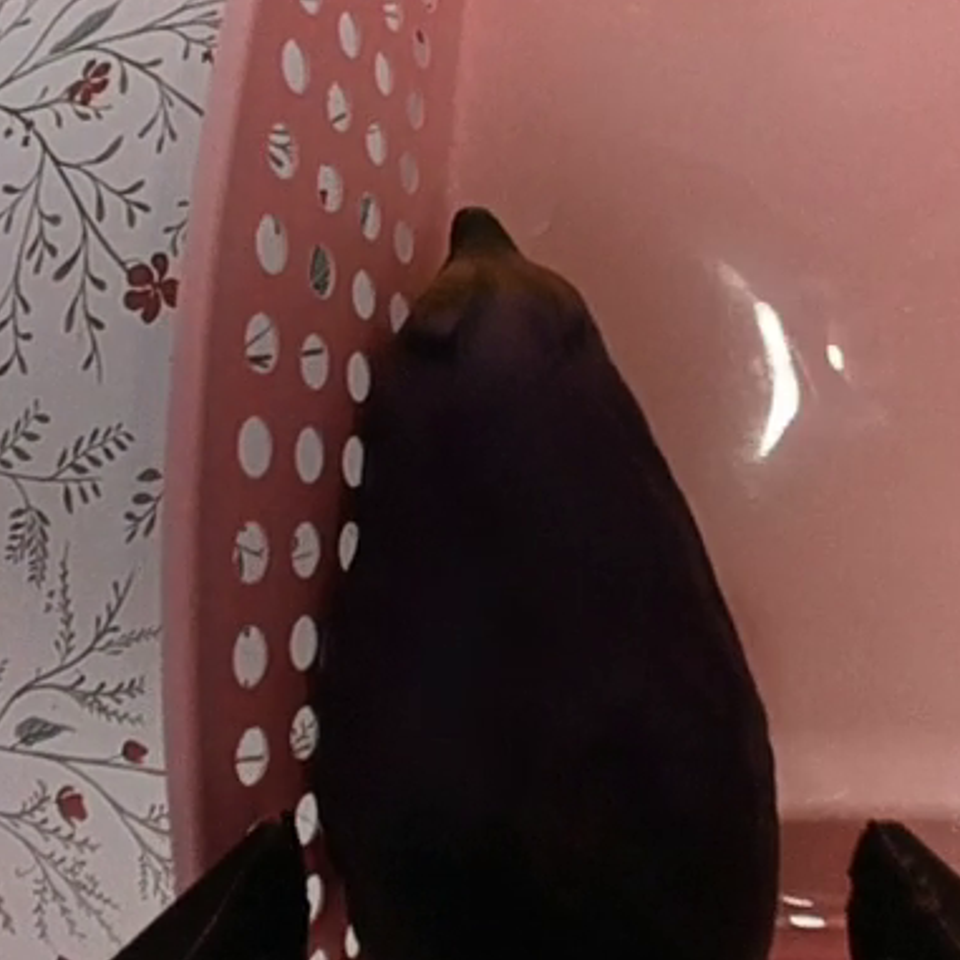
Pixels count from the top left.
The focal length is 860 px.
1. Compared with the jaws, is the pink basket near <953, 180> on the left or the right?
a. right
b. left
a. right
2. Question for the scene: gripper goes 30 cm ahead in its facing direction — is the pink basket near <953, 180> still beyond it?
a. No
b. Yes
a. No
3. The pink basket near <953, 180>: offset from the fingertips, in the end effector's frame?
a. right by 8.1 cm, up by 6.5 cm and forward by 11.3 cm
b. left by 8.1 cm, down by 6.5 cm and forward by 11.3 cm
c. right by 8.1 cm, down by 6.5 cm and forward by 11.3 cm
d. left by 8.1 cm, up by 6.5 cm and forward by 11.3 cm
a. right by 8.1 cm, up by 6.5 cm and forward by 11.3 cm
